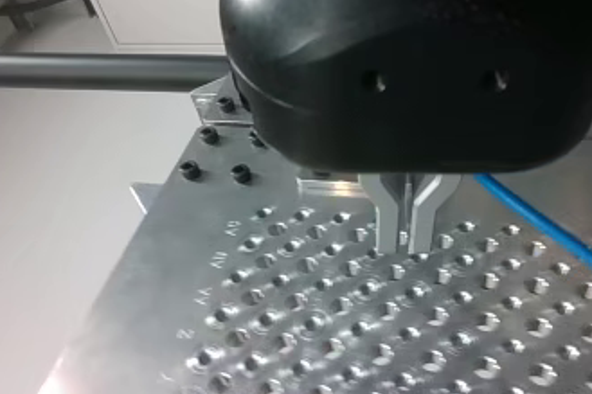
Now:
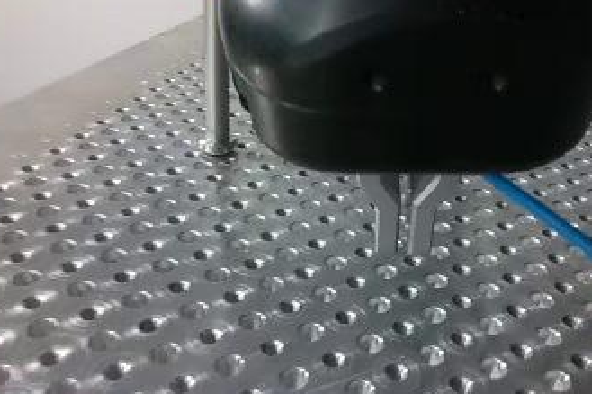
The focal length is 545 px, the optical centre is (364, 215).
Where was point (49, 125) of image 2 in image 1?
out of view
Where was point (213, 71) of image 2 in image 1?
out of view
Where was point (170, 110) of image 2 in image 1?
out of view
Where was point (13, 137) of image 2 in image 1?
out of view
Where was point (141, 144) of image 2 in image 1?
out of view
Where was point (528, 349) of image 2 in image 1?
out of view
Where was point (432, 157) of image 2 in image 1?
on the gripper
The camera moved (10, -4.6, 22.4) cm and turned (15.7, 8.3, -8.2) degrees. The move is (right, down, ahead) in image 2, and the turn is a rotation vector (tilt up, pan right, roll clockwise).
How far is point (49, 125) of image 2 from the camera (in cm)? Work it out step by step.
Same point in image 1: out of view, so can't triangulate
Depth ≈ 29.3 cm
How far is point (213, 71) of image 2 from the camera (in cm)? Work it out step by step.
Same point in image 1: out of view, so can't triangulate
Depth ≈ 26.4 cm
